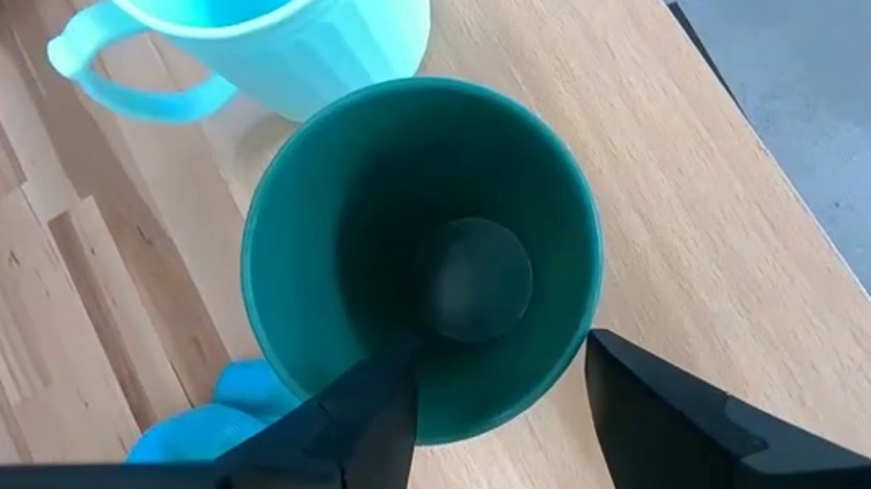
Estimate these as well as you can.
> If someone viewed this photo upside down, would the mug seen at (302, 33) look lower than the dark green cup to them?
Yes
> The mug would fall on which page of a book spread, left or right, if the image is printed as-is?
Left
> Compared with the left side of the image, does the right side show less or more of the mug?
Less
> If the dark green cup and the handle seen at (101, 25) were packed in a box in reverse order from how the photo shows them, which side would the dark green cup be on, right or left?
Left
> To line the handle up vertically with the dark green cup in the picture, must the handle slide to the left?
No
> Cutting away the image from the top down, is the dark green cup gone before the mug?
No
